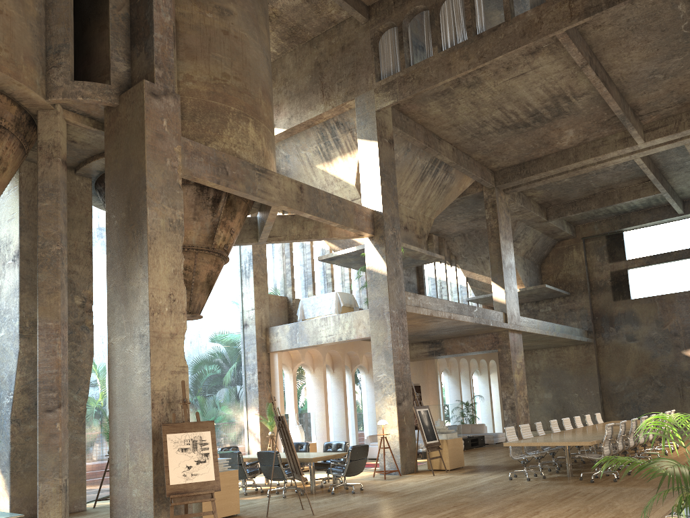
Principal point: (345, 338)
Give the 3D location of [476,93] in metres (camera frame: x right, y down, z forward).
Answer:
(3.35, -6.27, 15.12)

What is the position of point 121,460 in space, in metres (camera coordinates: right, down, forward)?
(-3.16, 1.71, 8.39)

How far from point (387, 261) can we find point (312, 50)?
647 cm

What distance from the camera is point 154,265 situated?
8.31 m

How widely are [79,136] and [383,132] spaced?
734 cm

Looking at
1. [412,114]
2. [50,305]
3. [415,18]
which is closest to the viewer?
[50,305]

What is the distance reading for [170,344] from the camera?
8354 mm

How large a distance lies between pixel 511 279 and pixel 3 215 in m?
15.4

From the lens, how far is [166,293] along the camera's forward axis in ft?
27.6

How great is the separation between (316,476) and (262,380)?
3618 millimetres

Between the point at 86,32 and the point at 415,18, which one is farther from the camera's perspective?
the point at 415,18

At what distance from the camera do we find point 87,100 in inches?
345

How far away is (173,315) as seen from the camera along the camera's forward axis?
8.46 metres

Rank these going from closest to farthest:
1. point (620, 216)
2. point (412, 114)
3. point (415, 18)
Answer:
point (412, 114), point (415, 18), point (620, 216)

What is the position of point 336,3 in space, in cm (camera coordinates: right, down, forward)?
(-20, -800, 1411)

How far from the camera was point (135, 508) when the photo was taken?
811cm

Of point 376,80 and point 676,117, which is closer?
point 376,80

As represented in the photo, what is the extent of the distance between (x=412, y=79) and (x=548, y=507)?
33.3ft

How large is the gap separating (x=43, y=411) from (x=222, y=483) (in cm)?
280

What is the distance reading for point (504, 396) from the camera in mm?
19740

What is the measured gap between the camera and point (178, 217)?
8.74m

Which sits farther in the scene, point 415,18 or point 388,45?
point 415,18

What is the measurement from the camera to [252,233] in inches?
564
